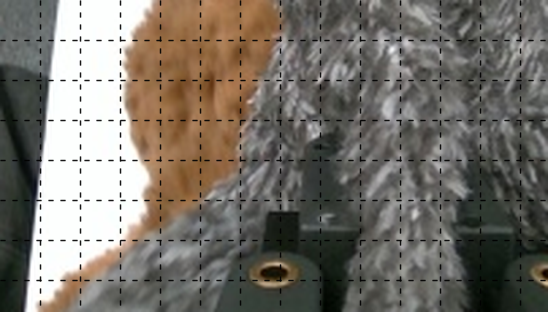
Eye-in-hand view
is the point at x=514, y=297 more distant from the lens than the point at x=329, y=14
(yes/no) no
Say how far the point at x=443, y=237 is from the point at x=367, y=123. 2.1 cm
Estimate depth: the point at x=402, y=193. 7.8 cm
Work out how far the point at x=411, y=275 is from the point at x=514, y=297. 1.2 cm
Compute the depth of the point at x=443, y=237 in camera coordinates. 7.5 cm
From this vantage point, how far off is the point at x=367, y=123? 8.6 cm
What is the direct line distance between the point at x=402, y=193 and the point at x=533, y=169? 3.4 cm
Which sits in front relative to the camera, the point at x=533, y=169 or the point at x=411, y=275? the point at x=411, y=275
